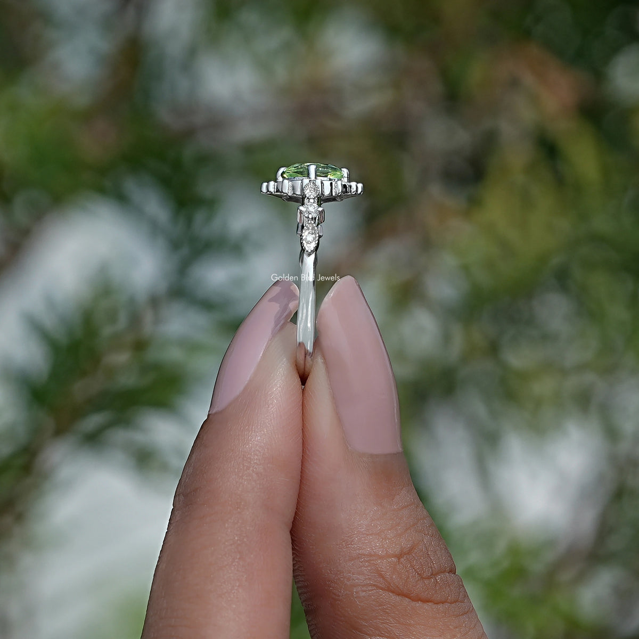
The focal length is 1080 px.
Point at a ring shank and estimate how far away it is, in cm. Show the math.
Location: (306, 314)
Opposite edges: (303, 381), (309, 254)
Span in the image = sqrt((309 - 303)**2 + (381 - 254)**2) = 127 px
Real span ~ 1.4 cm
Distance = focal length * real span / span in the image = 1080 * 1.4 / 127 = 11.9 cm
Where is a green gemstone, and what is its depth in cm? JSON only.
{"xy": [318, 170], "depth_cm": 12.8}
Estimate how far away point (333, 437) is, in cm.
12.2
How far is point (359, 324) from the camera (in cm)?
12.3
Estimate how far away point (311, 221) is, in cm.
12.8
